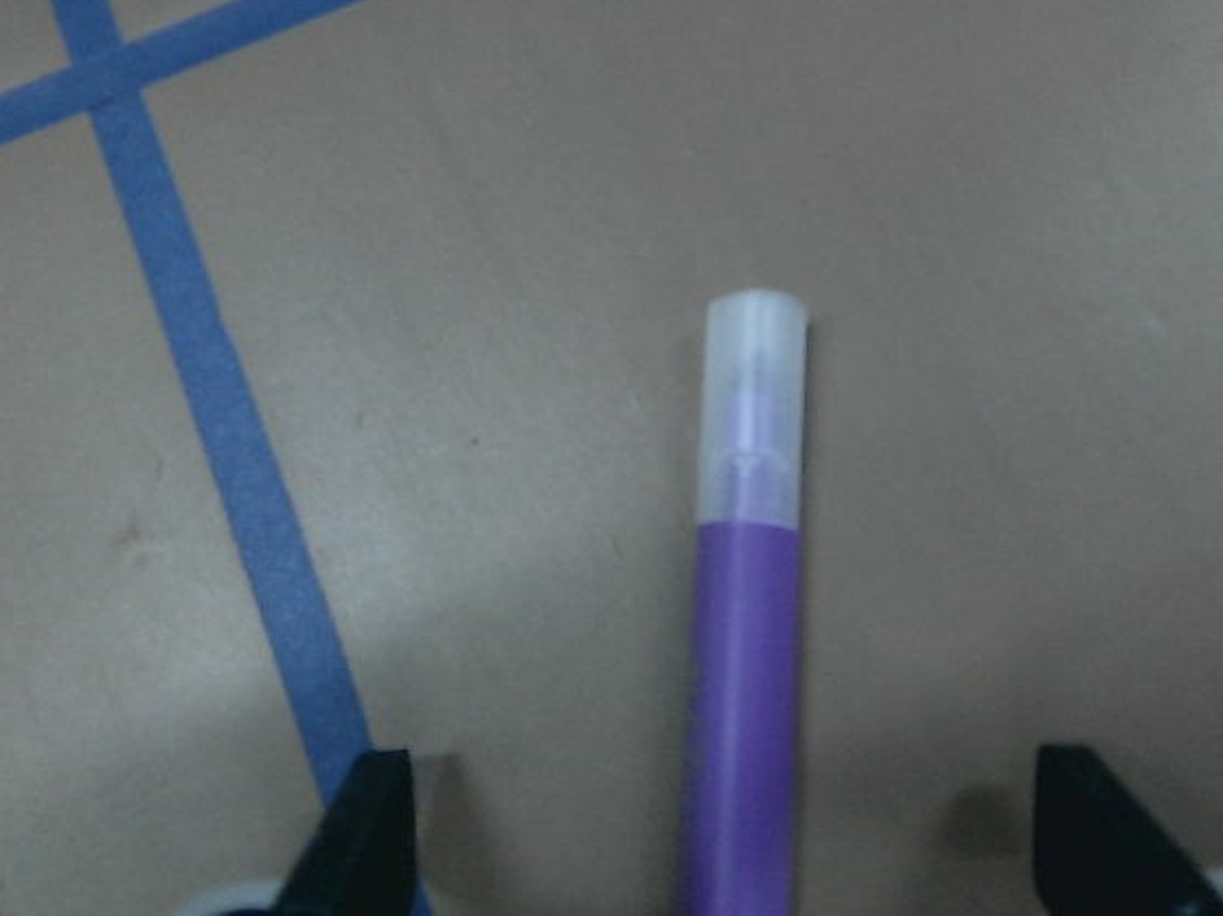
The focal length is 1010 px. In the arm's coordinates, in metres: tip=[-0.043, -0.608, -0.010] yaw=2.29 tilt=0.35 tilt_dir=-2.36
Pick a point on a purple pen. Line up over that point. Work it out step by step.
Purple pen: pixel (739, 805)
Where the gripper would land: (728, 758)
Gap right in the image: about 0.000 m
Gap up in the image: about -0.004 m
Image right, in the arm's axes = (cos(yaw), sin(yaw)) = (cos(2.29), sin(2.29)) = (-0.659, 0.752)
Image up, in the arm's axes = (-sin(yaw), cos(yaw)) = (-0.752, -0.659)
Move = gap right * image right + gap up * image up = 0.000 * (-0.659, 0.752) + (-0.004) * (-0.752, -0.659) = (0.003, 0.003) m
Goal = tip + move = (-0.043, -0.608) + (0.003, 0.003) = (-0.040, -0.605) m
Length of the move = sqrt(0.003^2 + 0.003^2) = 0.004 m
Lined up before the move (within 0.02 m)? 0.004 < 0.02, so yes
